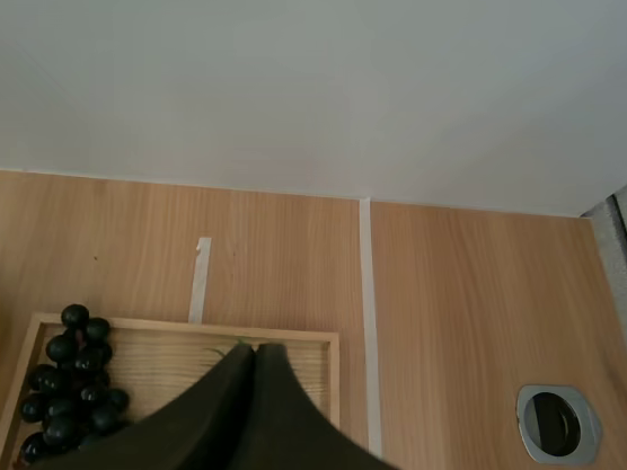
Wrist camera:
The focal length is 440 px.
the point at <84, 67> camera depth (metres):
0.317
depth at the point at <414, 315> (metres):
0.433
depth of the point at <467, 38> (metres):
0.290
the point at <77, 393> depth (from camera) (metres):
0.324
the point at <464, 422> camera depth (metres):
0.395
